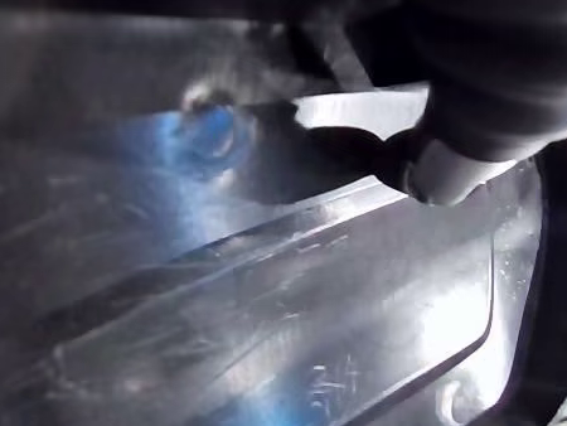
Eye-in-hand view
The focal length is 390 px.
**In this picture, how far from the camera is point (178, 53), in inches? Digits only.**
3.5

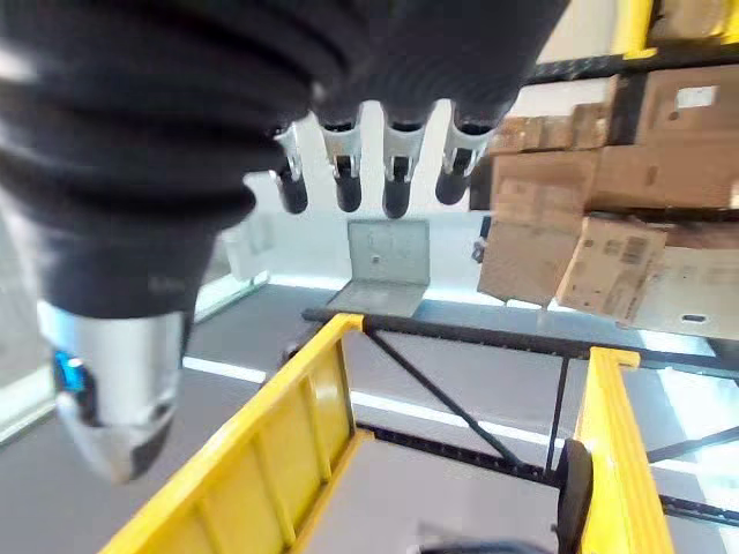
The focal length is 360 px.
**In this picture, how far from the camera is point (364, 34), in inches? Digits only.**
2.4

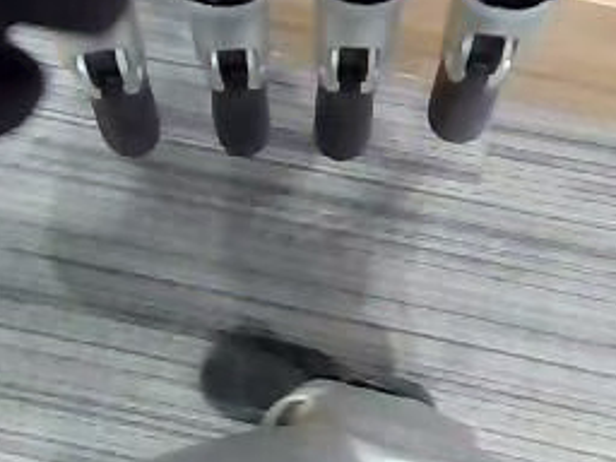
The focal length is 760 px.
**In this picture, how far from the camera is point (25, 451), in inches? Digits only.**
22.6

